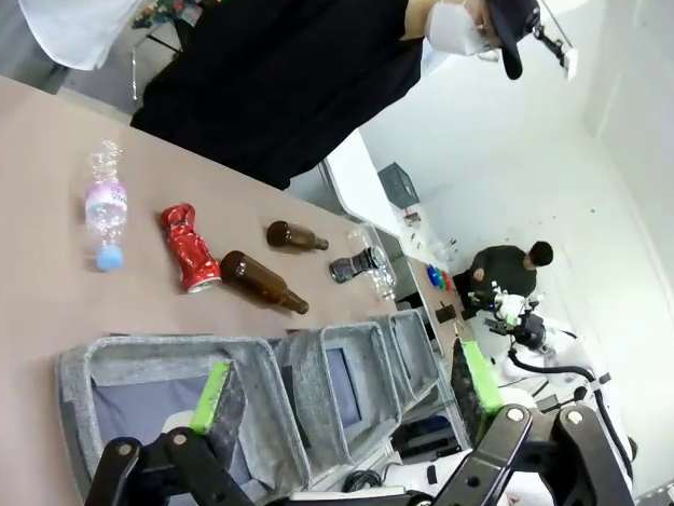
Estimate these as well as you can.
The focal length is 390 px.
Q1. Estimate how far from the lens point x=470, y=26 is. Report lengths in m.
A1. about 0.6 m

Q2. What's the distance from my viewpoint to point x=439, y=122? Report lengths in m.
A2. about 2.9 m

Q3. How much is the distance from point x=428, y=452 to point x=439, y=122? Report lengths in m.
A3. about 2.3 m

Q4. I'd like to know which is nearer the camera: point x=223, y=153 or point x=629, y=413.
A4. point x=223, y=153

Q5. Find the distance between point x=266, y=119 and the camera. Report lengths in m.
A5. about 0.7 m

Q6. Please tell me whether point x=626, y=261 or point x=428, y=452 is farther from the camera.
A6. point x=626, y=261

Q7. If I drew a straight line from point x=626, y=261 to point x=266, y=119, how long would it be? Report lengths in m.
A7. about 3.6 m

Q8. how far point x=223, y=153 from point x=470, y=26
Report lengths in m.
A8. about 0.5 m

